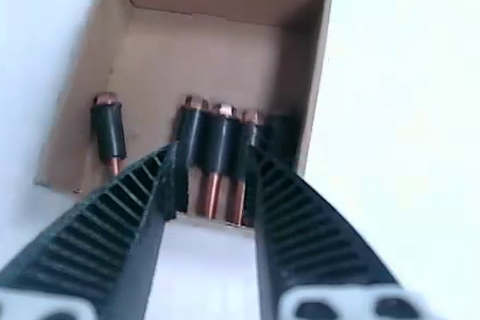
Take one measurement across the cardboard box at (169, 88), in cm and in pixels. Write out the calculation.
Physical size: about 15.6 cm
Edges: (70, 75), (313, 109)
Apparent size = sqrt((313 - 70)^2 + (109 - 75)^2) = 245 px
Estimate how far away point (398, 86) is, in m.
0.324
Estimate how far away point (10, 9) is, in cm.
38.8
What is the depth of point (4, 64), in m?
0.370
